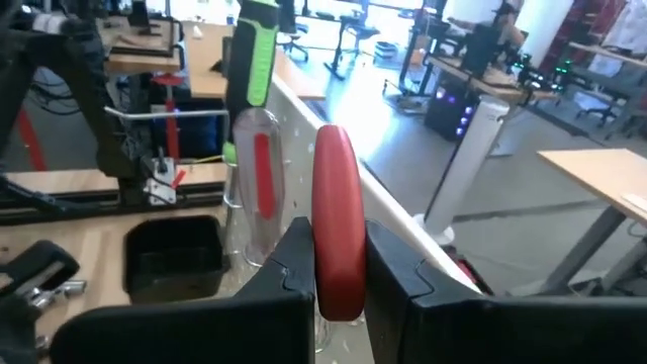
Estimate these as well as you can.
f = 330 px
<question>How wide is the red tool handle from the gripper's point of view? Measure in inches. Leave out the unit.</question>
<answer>0.6</answer>
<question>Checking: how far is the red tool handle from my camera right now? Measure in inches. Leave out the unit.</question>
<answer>3.7</answer>
